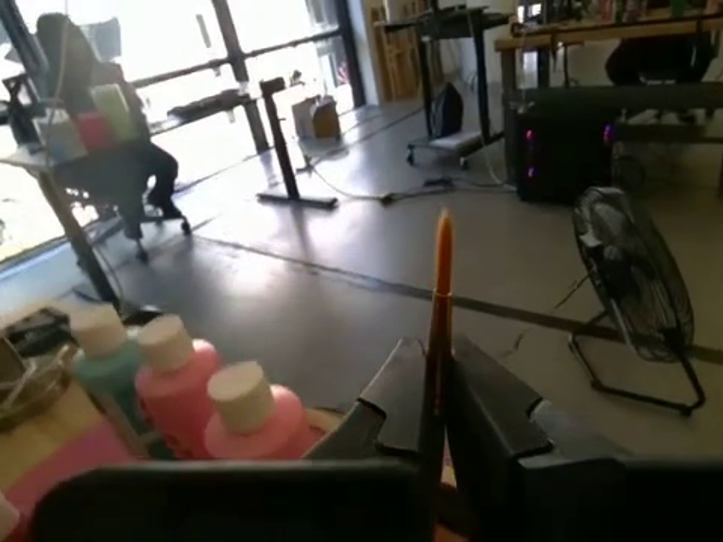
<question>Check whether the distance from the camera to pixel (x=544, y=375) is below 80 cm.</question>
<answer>No</answer>
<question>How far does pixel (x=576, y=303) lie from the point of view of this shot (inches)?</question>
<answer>Looks like 73.4 in.</answer>
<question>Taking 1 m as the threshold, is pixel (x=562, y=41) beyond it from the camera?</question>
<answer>Yes</answer>
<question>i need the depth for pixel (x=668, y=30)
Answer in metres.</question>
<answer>Depth: 2.203 m.</answer>
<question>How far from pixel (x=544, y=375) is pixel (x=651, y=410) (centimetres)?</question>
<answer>About 32.6 cm apart.</answer>
